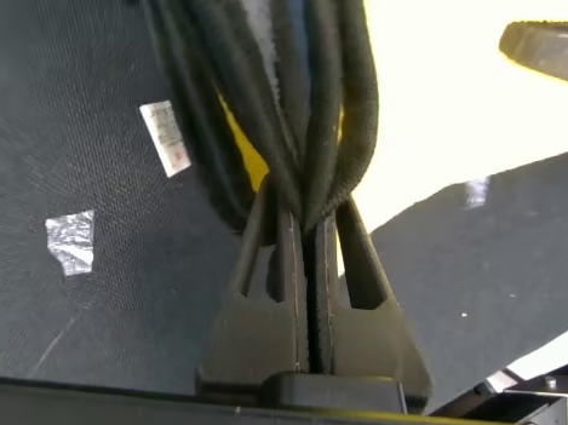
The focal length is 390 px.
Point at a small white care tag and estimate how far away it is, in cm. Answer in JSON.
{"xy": [156, 110], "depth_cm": 14.9}
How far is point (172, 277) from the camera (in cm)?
17.0
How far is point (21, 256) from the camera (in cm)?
14.2
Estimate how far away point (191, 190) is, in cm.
16.4
